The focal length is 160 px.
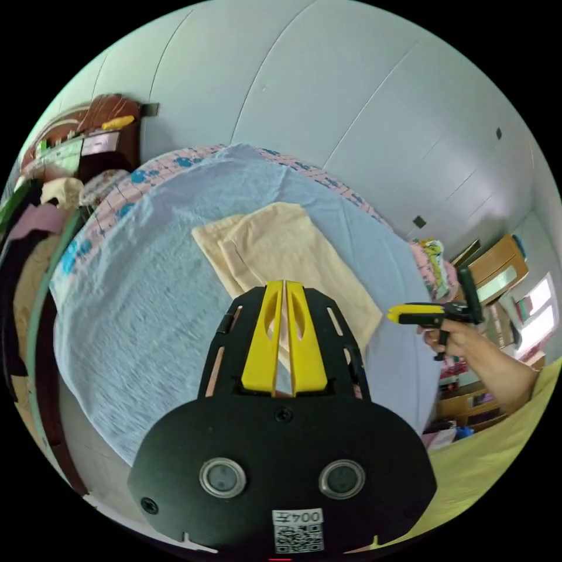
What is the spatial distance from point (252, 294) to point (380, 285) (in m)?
0.49

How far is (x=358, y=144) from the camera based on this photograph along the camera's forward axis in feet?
2.31

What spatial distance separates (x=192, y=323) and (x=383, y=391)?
41.4 centimetres

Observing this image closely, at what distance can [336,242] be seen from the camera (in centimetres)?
47.4

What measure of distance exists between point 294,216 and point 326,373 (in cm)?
39.7

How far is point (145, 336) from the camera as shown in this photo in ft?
0.57

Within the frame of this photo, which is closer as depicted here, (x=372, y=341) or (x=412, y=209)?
(x=372, y=341)

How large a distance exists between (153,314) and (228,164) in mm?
509

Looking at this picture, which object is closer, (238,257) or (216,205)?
(238,257)

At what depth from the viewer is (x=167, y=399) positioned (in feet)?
0.49

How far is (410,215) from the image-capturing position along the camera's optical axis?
113.2 cm

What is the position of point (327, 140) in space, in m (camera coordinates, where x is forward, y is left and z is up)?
(0.702, -0.251, 0.824)

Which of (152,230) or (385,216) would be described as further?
(385,216)

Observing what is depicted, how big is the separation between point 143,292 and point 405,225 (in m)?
1.80

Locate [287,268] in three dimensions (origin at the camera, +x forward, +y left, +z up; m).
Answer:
(0.320, -0.007, 0.033)

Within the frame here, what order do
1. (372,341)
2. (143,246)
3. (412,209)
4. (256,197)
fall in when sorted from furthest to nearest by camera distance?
(412,209)
(256,197)
(372,341)
(143,246)

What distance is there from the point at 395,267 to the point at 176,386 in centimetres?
77.4

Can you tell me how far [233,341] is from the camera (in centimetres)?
7.5

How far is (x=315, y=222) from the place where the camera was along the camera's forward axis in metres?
0.48

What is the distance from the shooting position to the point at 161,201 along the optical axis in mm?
263

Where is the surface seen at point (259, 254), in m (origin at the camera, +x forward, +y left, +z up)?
(0.303, 0.044, 0.057)

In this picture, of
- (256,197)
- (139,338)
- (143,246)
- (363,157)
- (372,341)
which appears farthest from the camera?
(363,157)

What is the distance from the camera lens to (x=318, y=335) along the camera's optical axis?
8.0 centimetres
